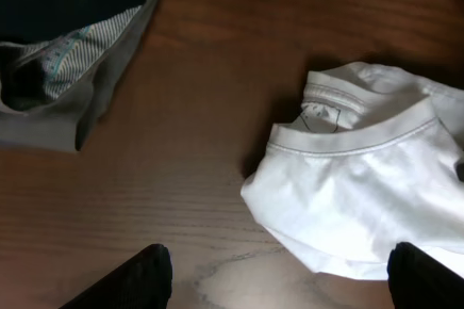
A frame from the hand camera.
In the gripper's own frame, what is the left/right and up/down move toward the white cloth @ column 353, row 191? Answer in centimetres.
Right by 5.5 cm, down by 7.7 cm.

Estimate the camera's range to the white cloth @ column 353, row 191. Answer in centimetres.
Around 26.0 cm.

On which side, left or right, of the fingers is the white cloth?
Right.

